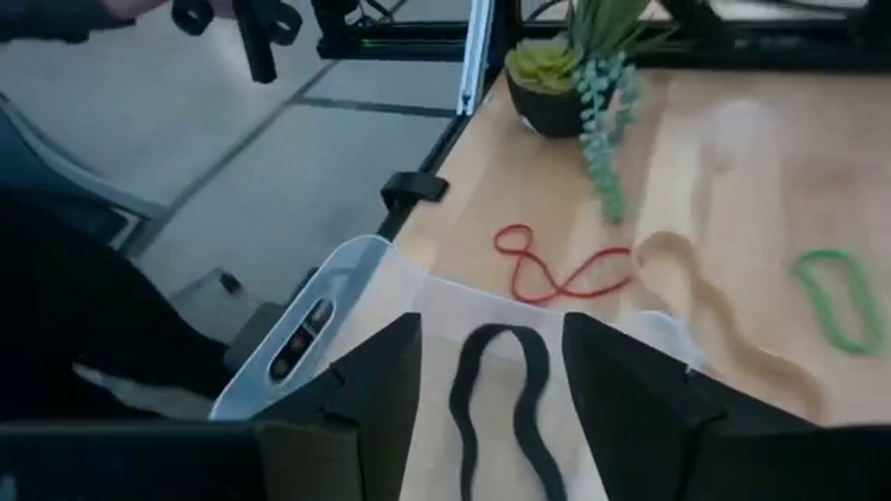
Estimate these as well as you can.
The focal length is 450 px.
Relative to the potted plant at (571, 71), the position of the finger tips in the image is lower.
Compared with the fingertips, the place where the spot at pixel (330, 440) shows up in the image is lower.
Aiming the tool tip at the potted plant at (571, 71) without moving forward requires 9.0 cm right and 6.5 cm up.
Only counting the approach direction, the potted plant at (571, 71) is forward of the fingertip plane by 30.2 cm.
